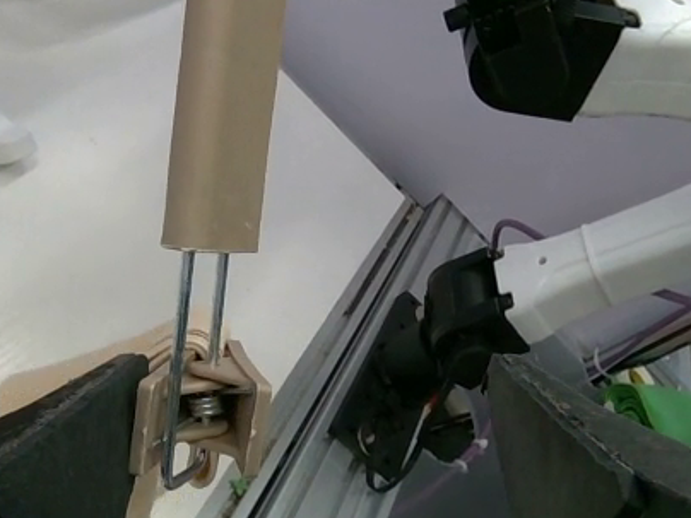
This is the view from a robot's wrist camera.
What's the additional depth of the spot at column 315, row 282 compared with the spot at column 197, row 322? Use cm.
Something like 11.0 cm.
Estimate the camera's range to the spot at column 144, row 332. Use cm.
Looks like 46.1 cm.
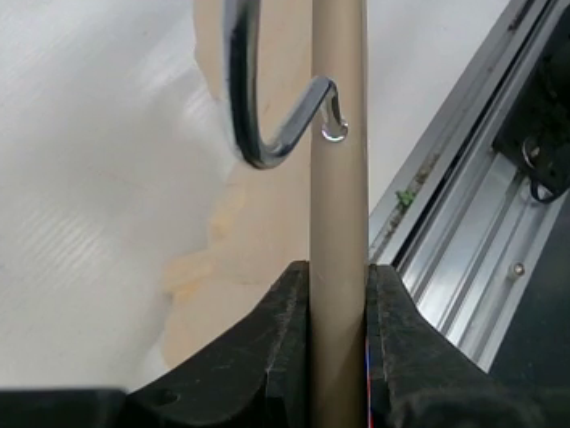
What's the additional depth of the spot at column 557, row 332 compared with the spot at column 140, row 359? Use cm.
Something like 9.3 cm.
Estimate the camera's range to the spot at column 219, row 100. Use cm.
Looks like 42.0 cm.
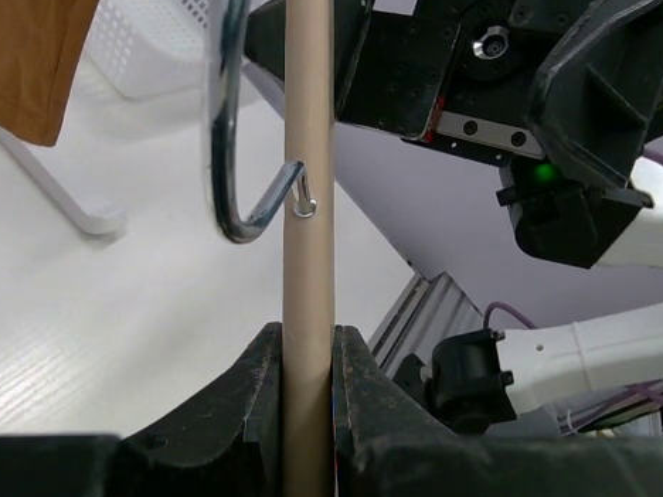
What's the additional depth of the spot at column 80, row 225 compared with the spot at column 0, row 404? Use cm.
Something like 10.8 cm.
Estimate the camera's range to the spot at column 194, row 272. Use cm.
Looks like 52.1 cm.
